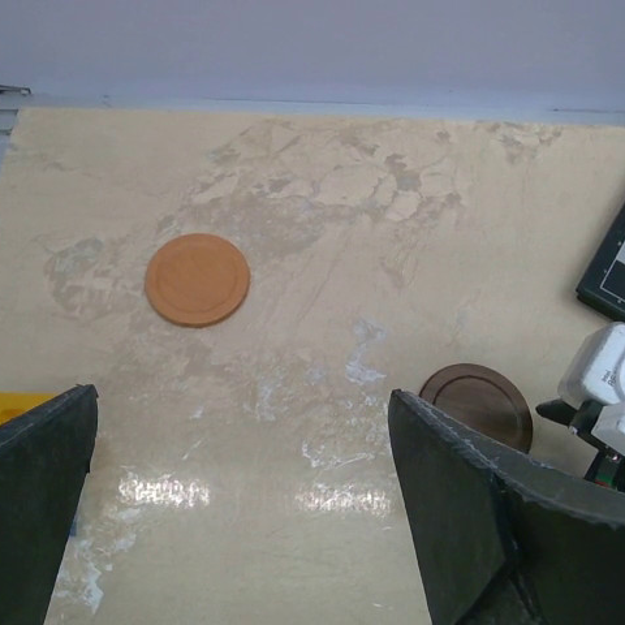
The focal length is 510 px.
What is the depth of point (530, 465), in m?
0.090
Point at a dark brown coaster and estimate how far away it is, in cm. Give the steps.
Position in the image: (477, 396)
Opposite edges: (434, 375), (532, 424)
Apparent size = sqrt((532 - 434)^2 + (424 - 375)^2) = 110 px
True size: about 8.2 cm
Distance = focal length * true size / apparent size = 510 * 8.2 / 110 = 38.0 cm
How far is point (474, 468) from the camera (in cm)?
8.8
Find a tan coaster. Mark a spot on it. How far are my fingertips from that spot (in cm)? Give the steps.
Where the fingertips would meet: at (241, 400), depth: about 14.8 cm
Tan coaster: at (199, 272), depth: about 44.1 cm
Forward = object depth - fingertip depth = 44.1 - 14.8 = 29.3 cm
Right of the fingertips: about -5.3 cm
Down from the fingertips: about -6.2 cm
Straight-line distance = sqrt(forward^2 + right^2 + down^2) = sqrt(29.3^2 + (-5.3)^2 + (-6.2)^2) = 30.4 cm
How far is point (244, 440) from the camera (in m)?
0.387
